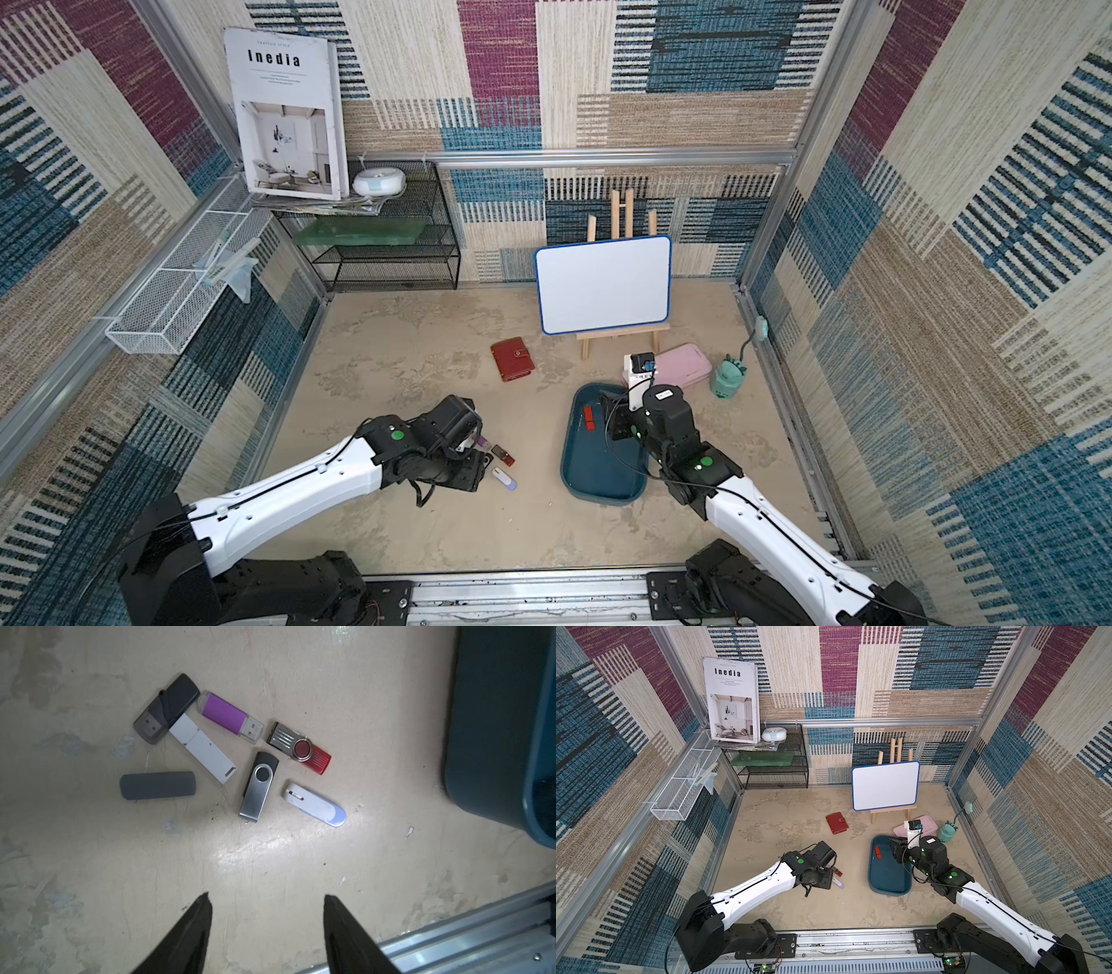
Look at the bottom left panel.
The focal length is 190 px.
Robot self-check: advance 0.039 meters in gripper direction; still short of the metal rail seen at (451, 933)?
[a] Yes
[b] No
[a] Yes
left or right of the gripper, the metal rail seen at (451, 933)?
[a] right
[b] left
[a] right
